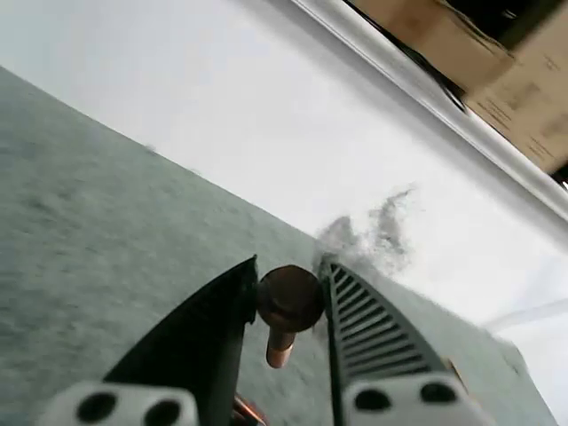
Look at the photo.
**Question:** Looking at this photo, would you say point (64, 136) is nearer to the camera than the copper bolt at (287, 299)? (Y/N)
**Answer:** N

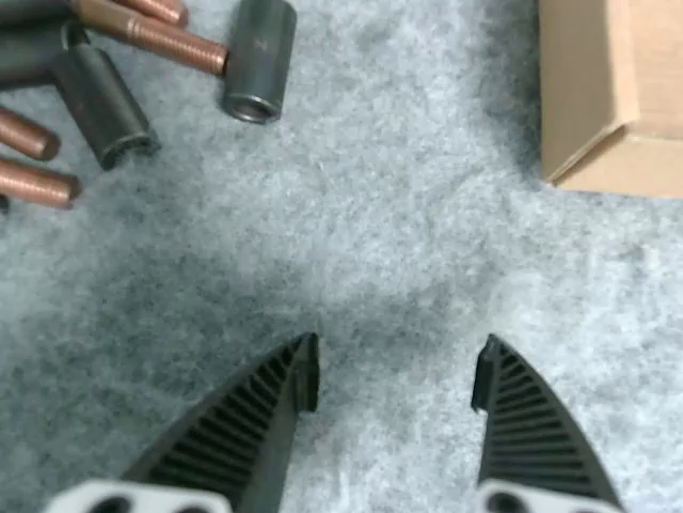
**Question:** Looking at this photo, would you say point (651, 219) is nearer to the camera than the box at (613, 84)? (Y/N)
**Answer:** N

